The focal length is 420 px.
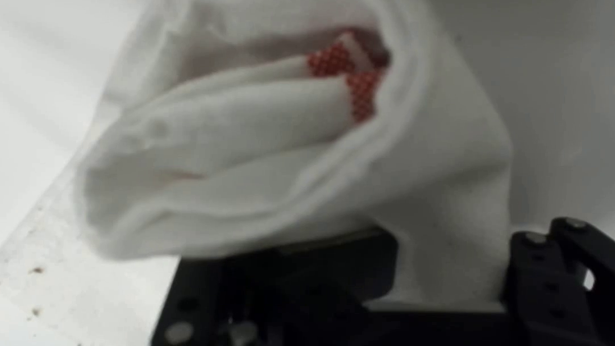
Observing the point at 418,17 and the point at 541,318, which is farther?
the point at 418,17

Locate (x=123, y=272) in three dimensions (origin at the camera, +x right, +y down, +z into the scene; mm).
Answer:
(-77, 42, 174)

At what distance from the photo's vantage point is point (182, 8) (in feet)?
0.411

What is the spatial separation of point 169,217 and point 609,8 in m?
0.148

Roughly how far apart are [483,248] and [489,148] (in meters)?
0.032

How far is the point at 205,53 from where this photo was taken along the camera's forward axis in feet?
0.433

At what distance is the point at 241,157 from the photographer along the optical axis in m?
0.131

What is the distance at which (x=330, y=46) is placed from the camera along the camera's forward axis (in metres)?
0.122

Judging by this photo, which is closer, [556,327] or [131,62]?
[556,327]

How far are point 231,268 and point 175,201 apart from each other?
3.2 cm

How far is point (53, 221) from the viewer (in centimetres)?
16.9

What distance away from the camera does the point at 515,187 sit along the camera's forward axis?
150 mm

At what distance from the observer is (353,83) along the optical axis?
0.121 m

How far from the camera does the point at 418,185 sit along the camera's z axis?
12.8cm

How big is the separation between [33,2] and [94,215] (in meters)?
0.073

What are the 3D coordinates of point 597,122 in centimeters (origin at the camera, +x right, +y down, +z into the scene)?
(9.5, -1.7, 13.8)

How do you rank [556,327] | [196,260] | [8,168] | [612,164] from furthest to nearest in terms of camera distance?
[8,168]
[612,164]
[196,260]
[556,327]
